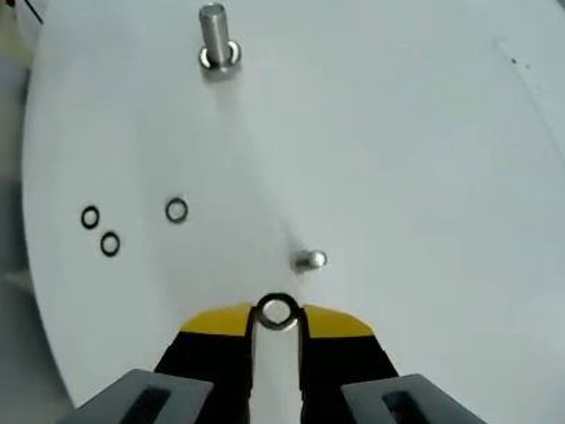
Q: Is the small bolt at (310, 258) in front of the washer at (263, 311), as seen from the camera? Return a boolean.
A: false
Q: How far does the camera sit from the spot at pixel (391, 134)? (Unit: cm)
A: 21.8 centimetres
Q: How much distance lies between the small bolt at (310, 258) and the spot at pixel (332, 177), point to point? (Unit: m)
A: 0.062 metres
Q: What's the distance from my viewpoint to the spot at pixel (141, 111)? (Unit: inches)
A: 8.2 inches
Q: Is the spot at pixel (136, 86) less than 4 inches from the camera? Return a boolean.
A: false
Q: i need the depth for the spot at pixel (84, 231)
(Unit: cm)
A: 18.6 centimetres
